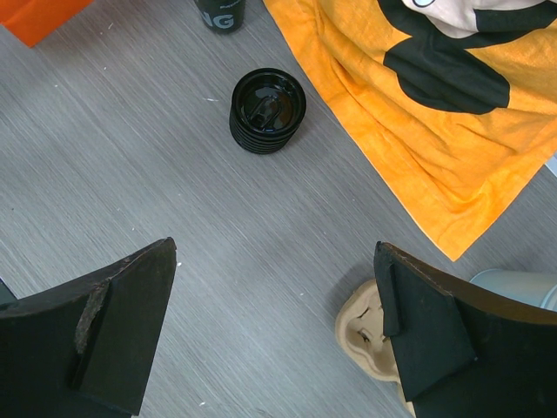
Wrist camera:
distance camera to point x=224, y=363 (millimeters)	455
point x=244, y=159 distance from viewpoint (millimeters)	491
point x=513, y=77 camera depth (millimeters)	327
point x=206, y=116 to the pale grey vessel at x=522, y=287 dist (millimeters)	464
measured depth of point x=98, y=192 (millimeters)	472
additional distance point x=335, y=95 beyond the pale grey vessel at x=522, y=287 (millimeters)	112
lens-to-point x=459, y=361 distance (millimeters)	78
